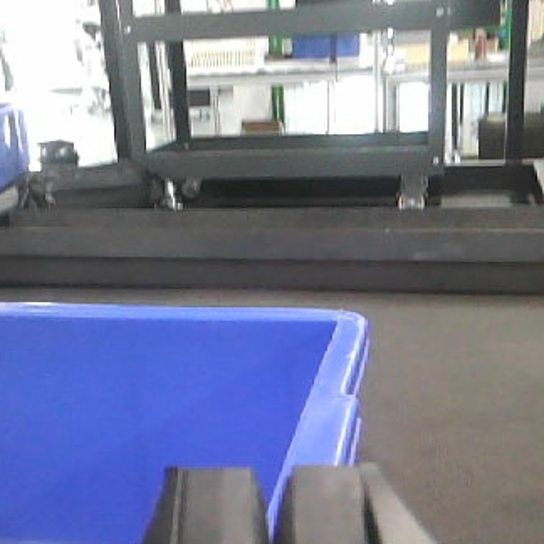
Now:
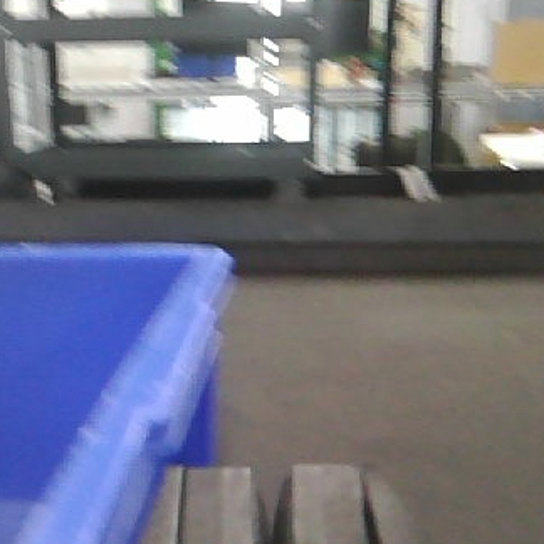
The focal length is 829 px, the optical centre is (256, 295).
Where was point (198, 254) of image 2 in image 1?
[342, 318]
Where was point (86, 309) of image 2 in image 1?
[233, 376]
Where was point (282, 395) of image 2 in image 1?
[418, 437]
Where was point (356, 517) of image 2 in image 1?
on the gripper
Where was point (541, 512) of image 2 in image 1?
out of view
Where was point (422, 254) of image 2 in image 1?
out of view
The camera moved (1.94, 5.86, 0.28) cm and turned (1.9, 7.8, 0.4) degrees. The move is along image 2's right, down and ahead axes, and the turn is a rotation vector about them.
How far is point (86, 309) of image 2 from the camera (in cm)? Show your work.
Match in image 1: (233, 376)
Lens distortion: small
With the camera's turn undone = (233, 376) rotated by (-1.9, -7.8, -0.4) degrees = (119, 406)
Disparity in y = 406 - 309 = 97 px
Pixels from centre = 406 - 295 = 111 px
Depth = (focal length * move down - pixels from centre * move ahead) / disparity = (829 * 5.86 - 111 * 0.28) / 97 = (4857.94 - 31.08) / 97 = 4826.86 / 97 = 49.8 cm
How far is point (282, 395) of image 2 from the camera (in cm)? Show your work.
Match in image 1: (418, 437)
Lens distortion: small
With the camera's turn undone = (418, 437) rotated by (-1.9, -7.8, -0.4) degrees = (305, 462)
Disparity in y = 462 - 395 = 67 px
Pixels from centre = 462 - 295 = 167 px
Depth = (focal length * move down - pixels from centre * move ahead) / disparity = (829 * 5.86 - 167 * 0.28) / 67 = (4857.94 - 46.76) / 67 = 4811.18 / 67 = 71.8 cm
